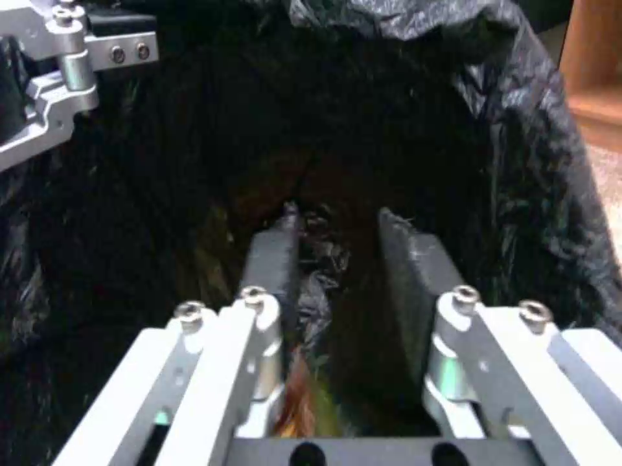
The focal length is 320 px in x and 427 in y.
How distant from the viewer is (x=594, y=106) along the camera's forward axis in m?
0.837

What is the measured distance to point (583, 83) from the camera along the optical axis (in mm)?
907

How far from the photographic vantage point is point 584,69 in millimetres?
889

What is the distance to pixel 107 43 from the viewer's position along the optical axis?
0.136 meters

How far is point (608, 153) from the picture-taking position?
795mm

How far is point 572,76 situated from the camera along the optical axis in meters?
0.867
